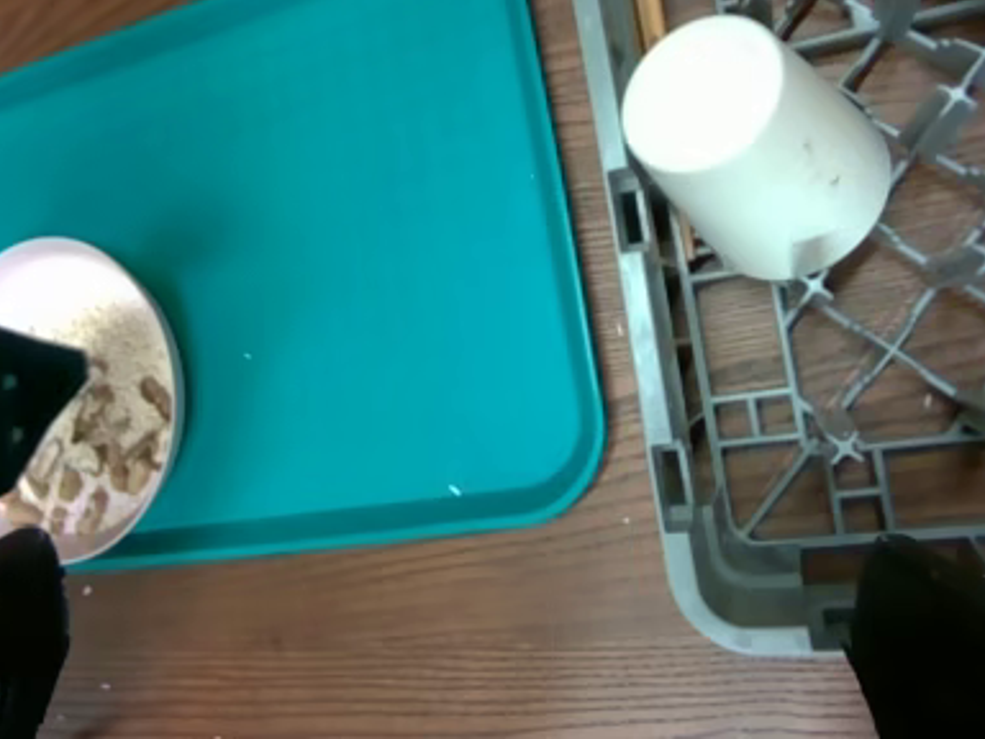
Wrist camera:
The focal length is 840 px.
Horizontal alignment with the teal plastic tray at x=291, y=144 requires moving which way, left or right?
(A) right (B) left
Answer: (B)
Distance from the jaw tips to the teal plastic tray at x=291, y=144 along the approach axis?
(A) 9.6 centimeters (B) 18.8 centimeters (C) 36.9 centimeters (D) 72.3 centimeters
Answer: (C)
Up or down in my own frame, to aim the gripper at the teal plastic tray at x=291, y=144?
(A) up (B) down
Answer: (B)
